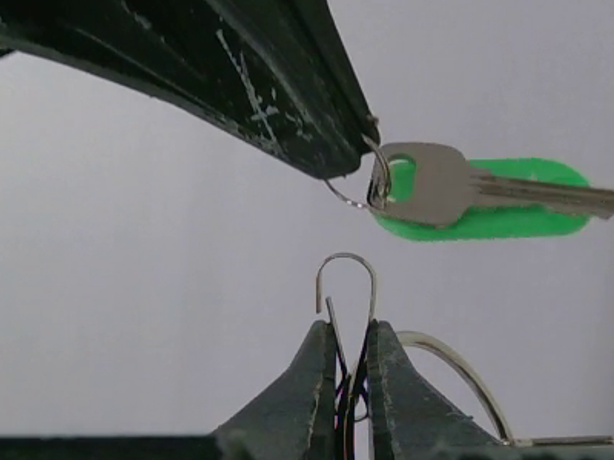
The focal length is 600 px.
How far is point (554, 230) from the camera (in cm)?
11.9
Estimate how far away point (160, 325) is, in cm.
75.9
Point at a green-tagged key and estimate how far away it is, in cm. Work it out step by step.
Location: (436, 195)
Edges: (498, 160), (498, 238)
Size in the image = 238 - 160 = 78 px
Physical size ≈ 1.5 cm
Depth = focal length × physical size / size in the image = 600 × 1.5 / 78 = 11.5 cm
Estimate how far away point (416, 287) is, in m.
0.72
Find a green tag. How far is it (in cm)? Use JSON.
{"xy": [504, 223], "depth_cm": 11.8}
